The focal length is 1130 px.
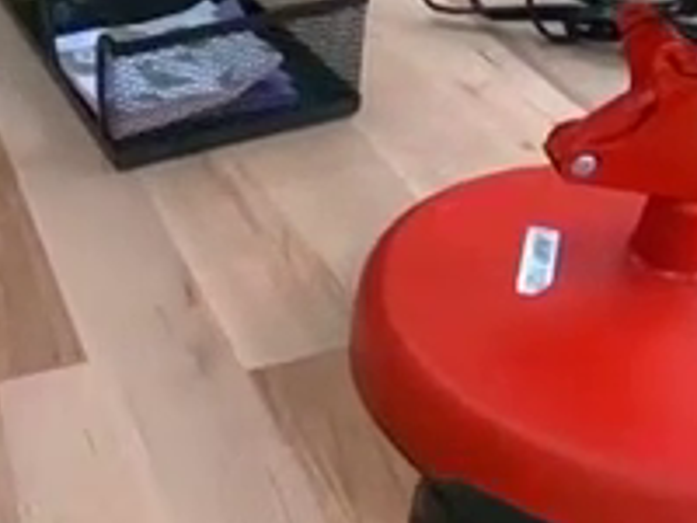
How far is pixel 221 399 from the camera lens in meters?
0.332

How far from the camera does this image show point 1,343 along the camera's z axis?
0.342 metres

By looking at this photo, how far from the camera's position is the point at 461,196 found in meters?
0.375

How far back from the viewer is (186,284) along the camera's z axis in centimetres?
37.3

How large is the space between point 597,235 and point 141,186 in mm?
161

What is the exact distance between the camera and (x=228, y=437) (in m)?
0.319

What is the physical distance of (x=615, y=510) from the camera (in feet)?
0.960

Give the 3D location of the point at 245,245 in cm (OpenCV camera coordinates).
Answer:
(-3.7, -0.5, 39.3)

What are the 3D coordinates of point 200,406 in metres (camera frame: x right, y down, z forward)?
(-0.044, 0.042, 0.328)

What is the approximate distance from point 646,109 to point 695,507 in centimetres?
10.2

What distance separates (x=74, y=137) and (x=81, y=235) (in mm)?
69

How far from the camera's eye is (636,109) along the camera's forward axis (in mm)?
318

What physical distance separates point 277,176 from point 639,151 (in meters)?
0.147

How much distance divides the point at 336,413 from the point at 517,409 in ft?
0.178

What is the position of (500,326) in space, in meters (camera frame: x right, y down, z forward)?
(0.039, 0.018, 0.327)

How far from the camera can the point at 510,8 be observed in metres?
0.536

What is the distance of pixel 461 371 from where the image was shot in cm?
31.2

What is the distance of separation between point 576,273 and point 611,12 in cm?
20.8
